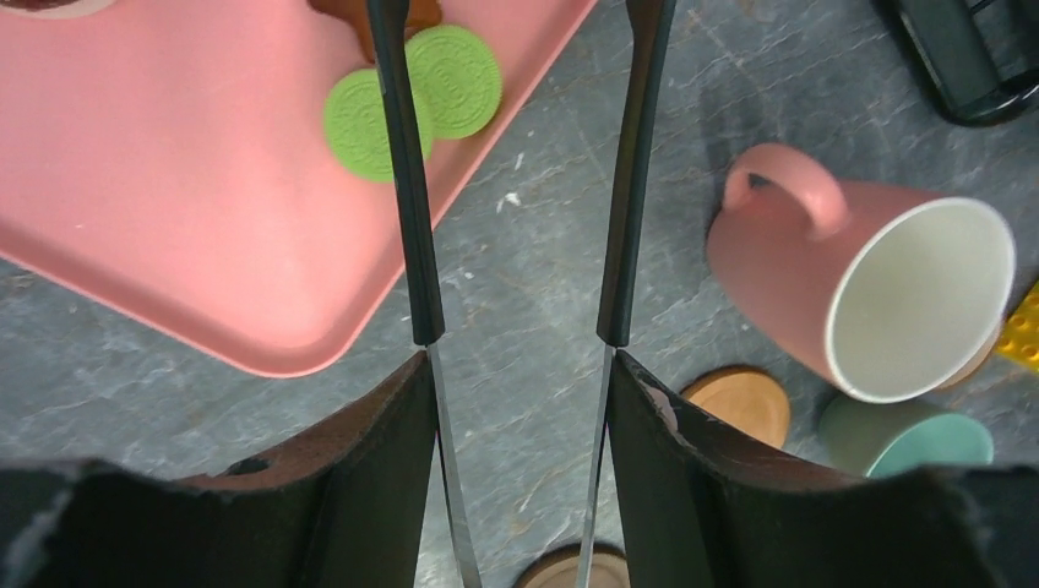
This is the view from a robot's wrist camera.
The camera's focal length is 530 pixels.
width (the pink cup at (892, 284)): 8 centimeters
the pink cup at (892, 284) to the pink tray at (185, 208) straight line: 30 centimeters
